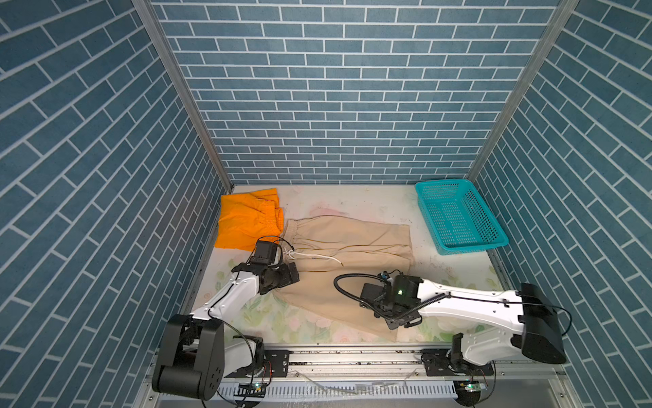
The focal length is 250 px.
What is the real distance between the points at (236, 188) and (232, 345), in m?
0.849
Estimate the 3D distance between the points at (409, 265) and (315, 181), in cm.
62.0
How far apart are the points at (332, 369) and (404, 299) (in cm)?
39.6
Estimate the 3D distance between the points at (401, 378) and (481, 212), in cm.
70.6
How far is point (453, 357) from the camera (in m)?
0.659
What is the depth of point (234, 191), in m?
1.248
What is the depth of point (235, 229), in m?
1.020
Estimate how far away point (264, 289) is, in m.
0.803
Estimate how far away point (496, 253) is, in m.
1.056
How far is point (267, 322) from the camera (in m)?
0.836
